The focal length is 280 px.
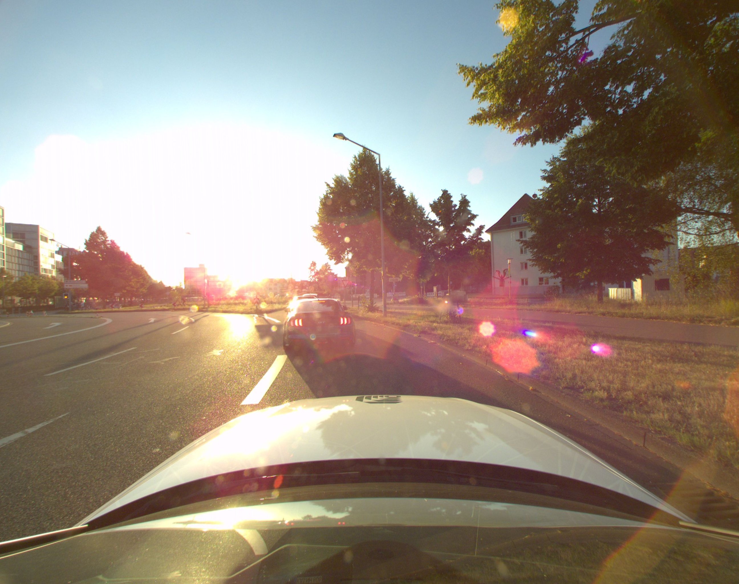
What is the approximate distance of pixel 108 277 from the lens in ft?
164

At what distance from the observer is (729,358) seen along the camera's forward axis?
509 cm

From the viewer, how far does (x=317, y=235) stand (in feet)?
65.4

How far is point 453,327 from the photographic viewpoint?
9.95 metres

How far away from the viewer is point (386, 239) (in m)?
19.5

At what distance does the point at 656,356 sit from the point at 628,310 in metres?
7.91

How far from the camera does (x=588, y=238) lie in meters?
13.4

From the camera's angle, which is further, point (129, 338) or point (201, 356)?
point (129, 338)

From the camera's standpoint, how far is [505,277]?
49187mm

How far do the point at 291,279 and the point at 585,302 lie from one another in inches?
1303

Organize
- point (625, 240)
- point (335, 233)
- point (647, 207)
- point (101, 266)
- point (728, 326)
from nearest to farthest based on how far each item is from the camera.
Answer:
point (728, 326), point (647, 207), point (625, 240), point (335, 233), point (101, 266)

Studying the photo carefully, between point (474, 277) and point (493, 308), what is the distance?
2436 inches

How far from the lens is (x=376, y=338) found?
361 inches

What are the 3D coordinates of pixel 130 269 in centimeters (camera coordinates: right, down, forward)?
(-4673, -385, 5297)

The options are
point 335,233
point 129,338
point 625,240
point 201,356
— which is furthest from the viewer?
point 335,233

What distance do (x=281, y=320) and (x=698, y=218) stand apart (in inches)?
931

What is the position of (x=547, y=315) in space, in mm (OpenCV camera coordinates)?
(8252, 1171, 13184)

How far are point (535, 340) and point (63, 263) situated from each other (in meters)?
72.4

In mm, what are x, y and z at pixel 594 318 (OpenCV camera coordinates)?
(9011, 1128, 11317)

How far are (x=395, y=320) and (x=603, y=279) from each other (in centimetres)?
1170

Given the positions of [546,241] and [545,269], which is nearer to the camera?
[546,241]

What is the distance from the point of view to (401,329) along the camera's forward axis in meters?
11.2

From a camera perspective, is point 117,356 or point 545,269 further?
point 545,269
